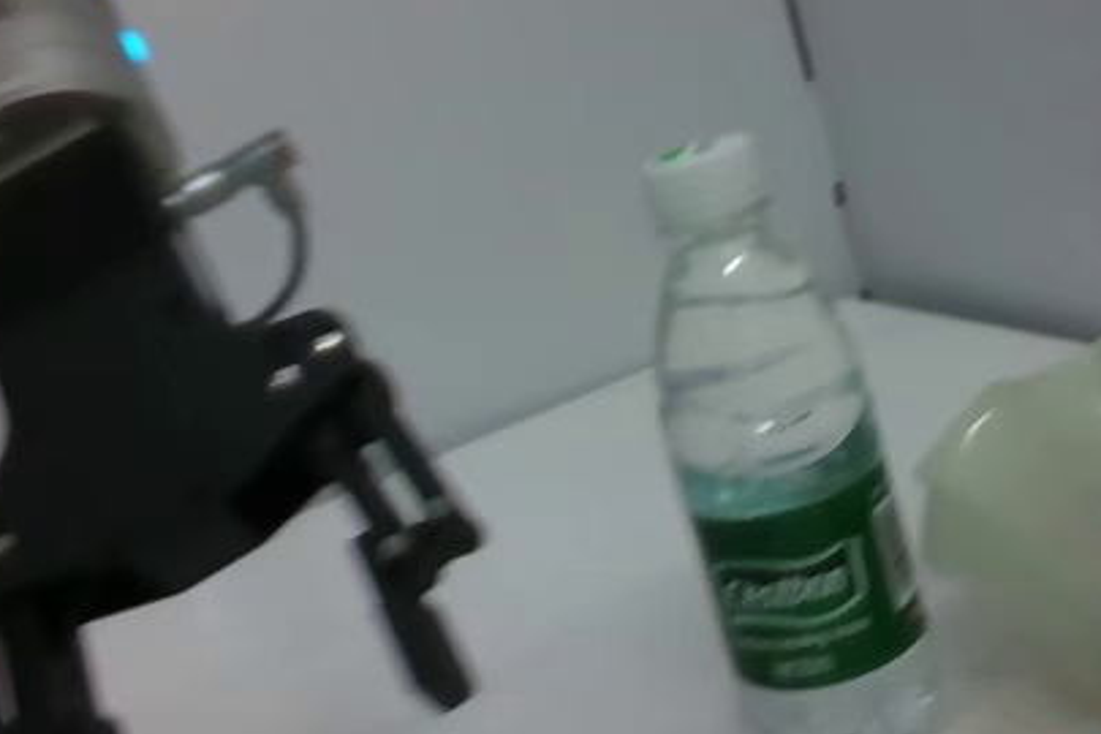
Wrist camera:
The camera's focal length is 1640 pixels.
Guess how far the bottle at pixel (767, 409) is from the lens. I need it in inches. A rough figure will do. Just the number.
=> 17
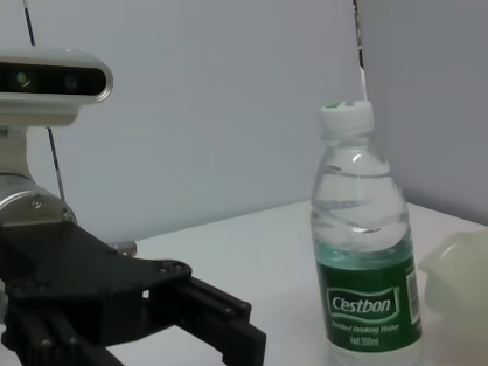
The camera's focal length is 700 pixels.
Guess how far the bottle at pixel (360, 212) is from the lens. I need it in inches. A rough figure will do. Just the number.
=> 17
